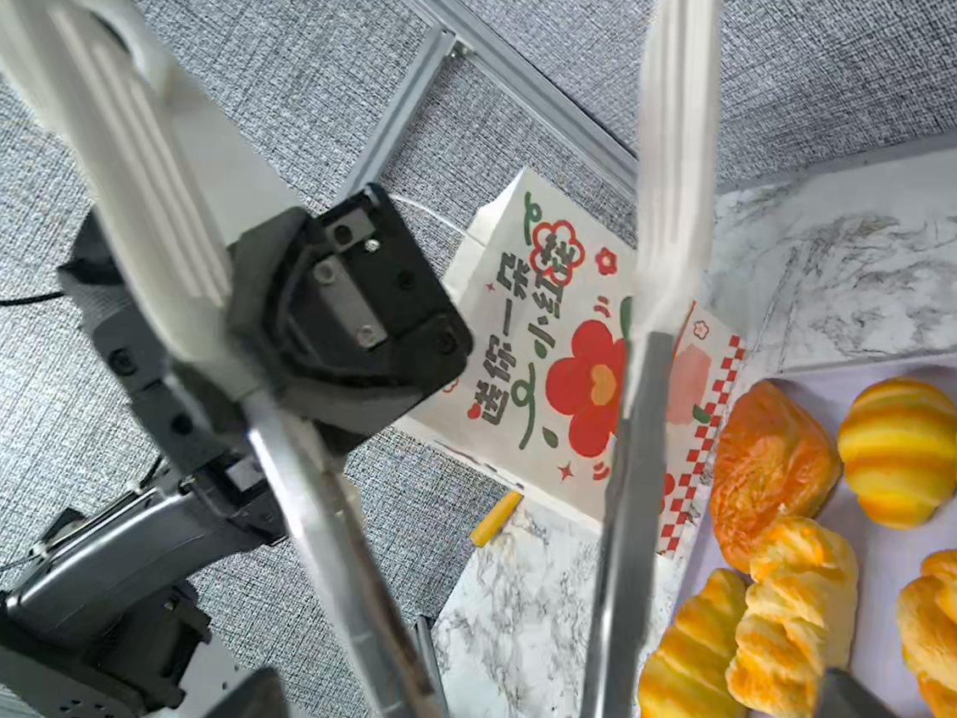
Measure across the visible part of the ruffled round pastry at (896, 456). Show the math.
True span ≈ 8.5 cm
Edges: (895, 528), (899, 378)
Span in the image = √((899 − 895)² + (528 − 378)²) = 150 px
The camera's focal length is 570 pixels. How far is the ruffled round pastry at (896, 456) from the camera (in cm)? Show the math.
Distance from the camera = focal length × true span / span in the image = 570 × 8.5 / 150 = 32.3 cm
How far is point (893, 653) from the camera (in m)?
0.318
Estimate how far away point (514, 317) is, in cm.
44.6
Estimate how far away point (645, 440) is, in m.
0.122
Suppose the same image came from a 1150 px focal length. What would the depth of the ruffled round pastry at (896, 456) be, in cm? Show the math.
Distance from the camera = focal length × true span / span in the image = 1150 × 8.5 / 150 = 65.2 cm
